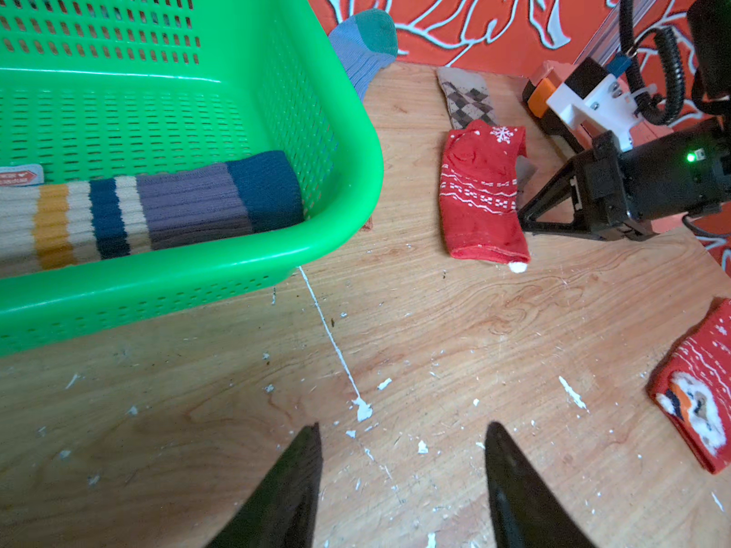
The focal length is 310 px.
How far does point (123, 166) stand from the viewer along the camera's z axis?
22.6 cm

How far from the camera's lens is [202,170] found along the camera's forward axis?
0.220m

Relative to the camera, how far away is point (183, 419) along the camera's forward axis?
17.3 centimetres

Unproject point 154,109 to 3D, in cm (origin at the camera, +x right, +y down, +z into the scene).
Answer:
(-16.0, -11.9, 25.3)

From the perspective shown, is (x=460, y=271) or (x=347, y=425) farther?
(x=460, y=271)

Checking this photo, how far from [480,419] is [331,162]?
18.5 centimetres

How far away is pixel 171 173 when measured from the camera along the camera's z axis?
23.1 cm

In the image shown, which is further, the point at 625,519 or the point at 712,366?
the point at 712,366

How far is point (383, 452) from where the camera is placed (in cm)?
18.4

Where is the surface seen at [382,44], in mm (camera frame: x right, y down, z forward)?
(23, -276, 386)

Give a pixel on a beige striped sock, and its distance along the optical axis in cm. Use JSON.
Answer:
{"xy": [168, 208], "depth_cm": 20.1}

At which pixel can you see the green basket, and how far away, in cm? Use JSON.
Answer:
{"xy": [344, 227], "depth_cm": 13.4}

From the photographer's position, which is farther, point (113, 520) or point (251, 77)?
point (251, 77)

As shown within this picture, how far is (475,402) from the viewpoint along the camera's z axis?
20.9cm

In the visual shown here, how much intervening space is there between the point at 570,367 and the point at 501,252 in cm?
10.6

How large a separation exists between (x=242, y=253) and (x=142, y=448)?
11.7 centimetres

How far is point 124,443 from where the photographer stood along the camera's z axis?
16.4 cm

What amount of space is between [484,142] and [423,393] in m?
0.238

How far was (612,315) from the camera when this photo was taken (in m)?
0.279
